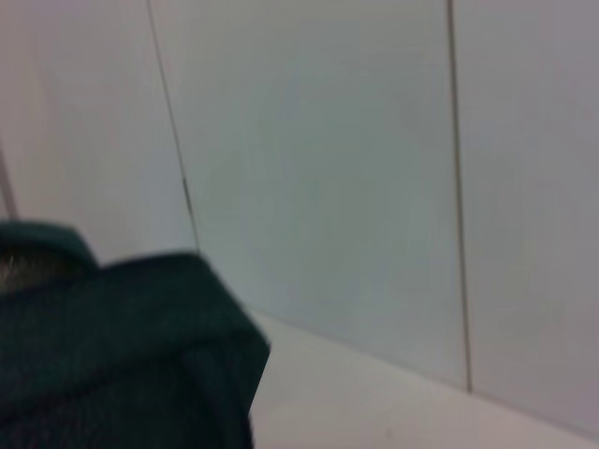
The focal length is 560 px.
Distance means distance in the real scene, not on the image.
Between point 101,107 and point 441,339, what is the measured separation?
1.638 feet

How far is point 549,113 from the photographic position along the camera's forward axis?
1.026 feet

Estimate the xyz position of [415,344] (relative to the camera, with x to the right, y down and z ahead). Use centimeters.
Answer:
(8.6, 9.3, 44.8)

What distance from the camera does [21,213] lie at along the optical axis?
1086 millimetres

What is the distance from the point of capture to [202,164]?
22.80 inches

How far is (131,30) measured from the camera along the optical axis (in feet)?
1.904

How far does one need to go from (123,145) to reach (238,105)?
9.94 inches

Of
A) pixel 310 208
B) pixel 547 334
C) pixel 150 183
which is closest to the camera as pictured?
pixel 547 334

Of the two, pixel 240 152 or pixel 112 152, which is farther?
pixel 112 152

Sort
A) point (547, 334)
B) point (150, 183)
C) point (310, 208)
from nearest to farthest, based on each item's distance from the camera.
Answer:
point (547, 334) < point (310, 208) < point (150, 183)

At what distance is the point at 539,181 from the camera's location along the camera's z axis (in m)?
0.330

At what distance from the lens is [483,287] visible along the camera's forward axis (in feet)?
1.253

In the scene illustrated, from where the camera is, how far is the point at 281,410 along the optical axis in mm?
443

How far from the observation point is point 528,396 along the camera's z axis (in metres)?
0.387

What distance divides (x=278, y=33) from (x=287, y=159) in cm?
10.2

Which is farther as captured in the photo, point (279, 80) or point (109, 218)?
point (109, 218)

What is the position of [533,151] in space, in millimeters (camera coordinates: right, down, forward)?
(130, -43, 326)

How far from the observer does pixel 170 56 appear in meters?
0.544

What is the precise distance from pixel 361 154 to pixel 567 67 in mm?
157

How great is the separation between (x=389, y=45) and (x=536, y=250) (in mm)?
159

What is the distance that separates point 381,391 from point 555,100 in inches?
9.94

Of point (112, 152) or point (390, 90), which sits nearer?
point (390, 90)

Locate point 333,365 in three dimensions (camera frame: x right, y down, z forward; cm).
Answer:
(2.4, 12.1, 49.4)
